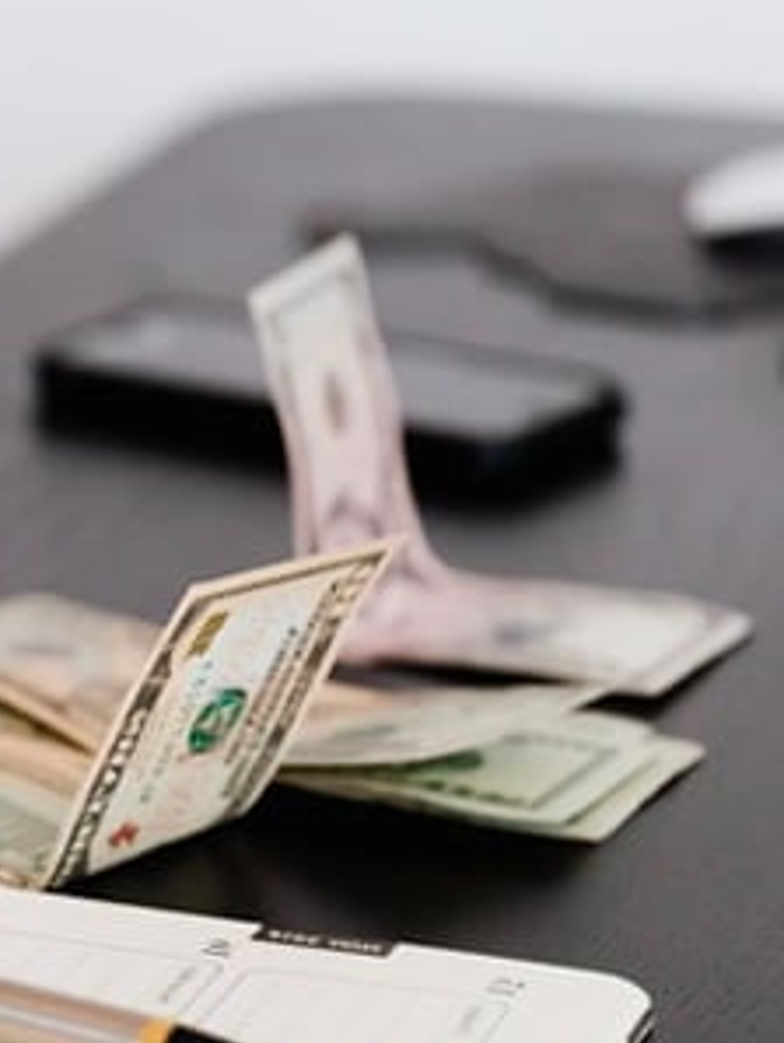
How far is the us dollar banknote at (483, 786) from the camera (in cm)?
82.6
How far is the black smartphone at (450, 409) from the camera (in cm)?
103.3
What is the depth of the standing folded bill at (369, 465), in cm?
92.3
